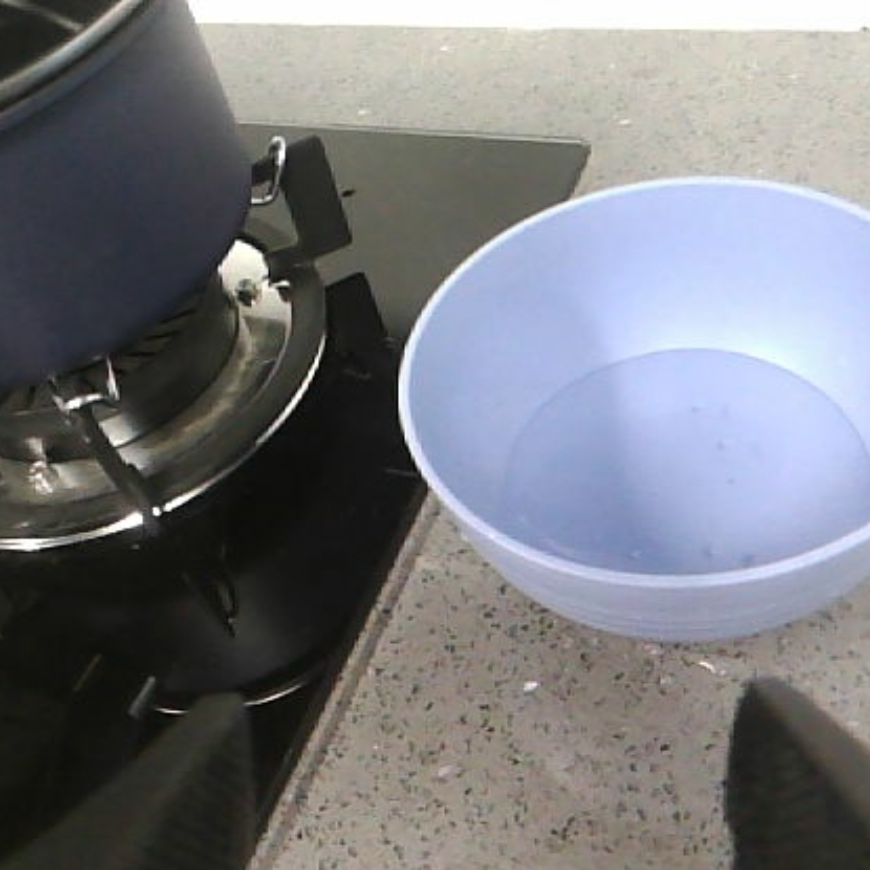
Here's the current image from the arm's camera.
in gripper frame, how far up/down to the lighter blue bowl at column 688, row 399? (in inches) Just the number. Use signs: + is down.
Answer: 0.9
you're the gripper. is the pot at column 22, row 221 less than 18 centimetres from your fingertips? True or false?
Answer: False
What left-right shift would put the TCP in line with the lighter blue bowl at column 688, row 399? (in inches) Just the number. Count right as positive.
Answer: 2.6
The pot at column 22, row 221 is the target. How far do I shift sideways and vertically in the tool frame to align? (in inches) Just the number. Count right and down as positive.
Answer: [-4.9, -1.6]
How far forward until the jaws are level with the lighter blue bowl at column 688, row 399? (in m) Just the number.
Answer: 0.226
